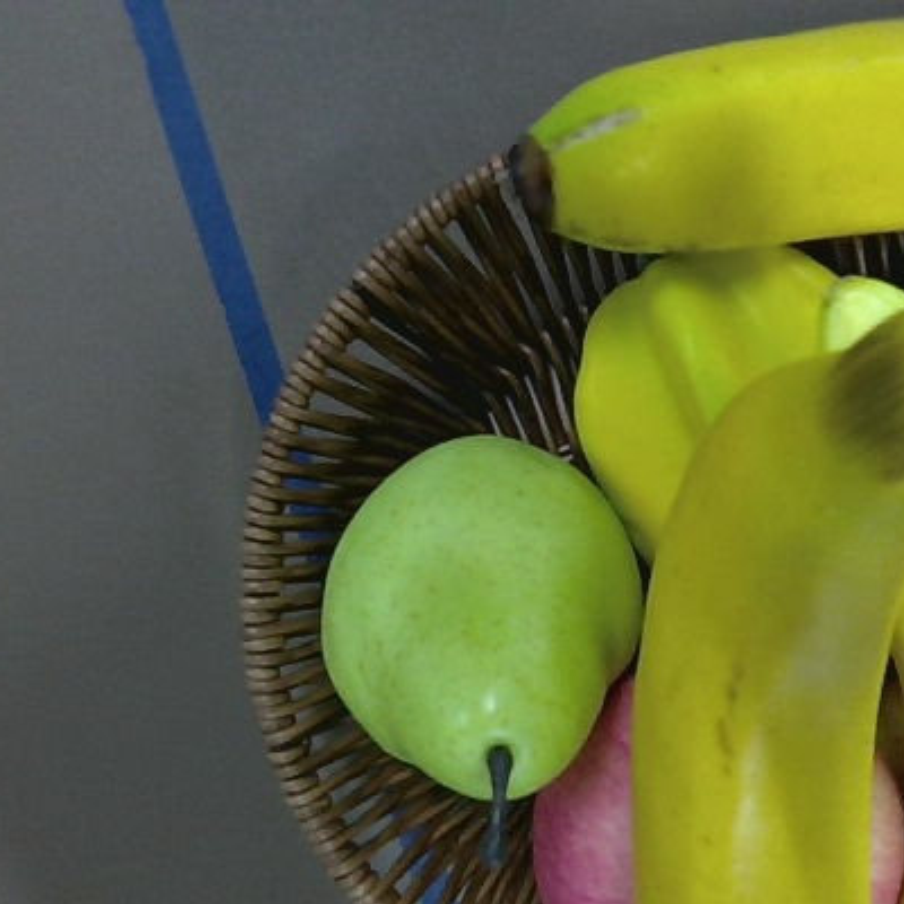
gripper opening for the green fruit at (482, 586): 6.5 cm
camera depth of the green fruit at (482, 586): 20.2 cm
